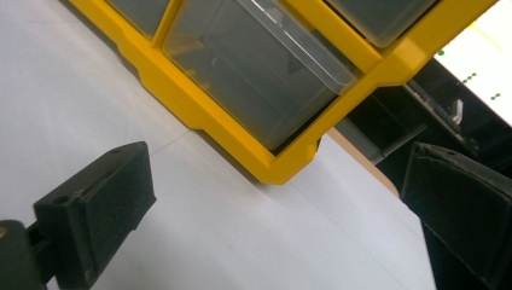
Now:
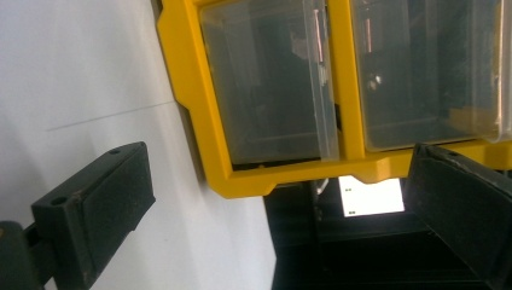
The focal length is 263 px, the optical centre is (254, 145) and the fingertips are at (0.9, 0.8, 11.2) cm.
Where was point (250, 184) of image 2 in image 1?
[291, 158]
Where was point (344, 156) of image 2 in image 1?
[359, 71]
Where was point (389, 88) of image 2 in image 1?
out of view
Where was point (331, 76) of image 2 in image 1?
[284, 11]
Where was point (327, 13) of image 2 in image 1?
out of view
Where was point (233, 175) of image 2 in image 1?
[274, 160]
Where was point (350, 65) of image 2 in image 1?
out of view
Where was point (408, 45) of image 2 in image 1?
out of view
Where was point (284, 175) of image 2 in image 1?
[314, 131]
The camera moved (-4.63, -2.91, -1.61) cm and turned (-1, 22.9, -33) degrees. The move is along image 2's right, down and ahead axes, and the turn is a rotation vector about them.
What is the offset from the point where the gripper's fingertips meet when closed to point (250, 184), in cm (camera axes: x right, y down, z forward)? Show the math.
Match in image 1: (291, 158)
Lens distortion: small
Without the rotation = (291, 158) rotated by (1, -22.9, 33) degrees = (178, 142)
Disparity in x = 178 − 250 = -72 px
Pixels from centre = 178 − 254 = -76 px
Depth = (focal length × move right − pixels from centre × move ahead) / disparity = (263 × (-4.63) − (-76) × (-1.61)) / (-72) = (-1217.69 − 122.36) / (-72) = -1340.05 / (-72) = 18.6 cm
Right of the camera = (x − centre x) × depth / focal length = (250 − 254) × 18.6 / 263 = -0.3 cm
Down from the camera = (y − centre y) × depth / focal length = (184 − 145) × 18.6 / 263 = 2.8 cm
From the fingertips = (right, down, depth) − fingertips = (-0.3, 2.8, 18.6) − (0.9, 0.8, 11.2) = (-1.2, 2.0, 7.4) cm
Is that point where the fingertips would close? no
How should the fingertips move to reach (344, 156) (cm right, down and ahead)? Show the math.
Match in image 1: (359, 71)
Lens distortion: small
Without the rotation = (359, 71) rotated by (1, -22.9, 33) degrees = (276, 108)
Disparity in x = 276 − 344 = -68 px
Pixels from centre = 276 − 254 = 22 px
Depth = (focal length × move right − pixels from centre × move ahead) / disparity = (263 × (-4.63) − 22 × (-1.61)) / (-68) = (-1217.69 − (-35.42)) / (-68) = -1182.27 / (-68) = 17.4 cm
Right of the camera = (x − centre x) × depth / focal length = (344 − 254) × 17.4 / 263 = 6.0 cm
Down from the camera = (y − centre y) × depth / focal length = (156 − 145) × 17.4 / 263 = 0.7 cm
From the fingertips = (right, down, depth) − fingertips = (6.0, 0.7, 17.4) − (0.9, 0.8, 11.2) = (5.1, -0.1, 6.2) cm
Is that point where the fingertips would close? no
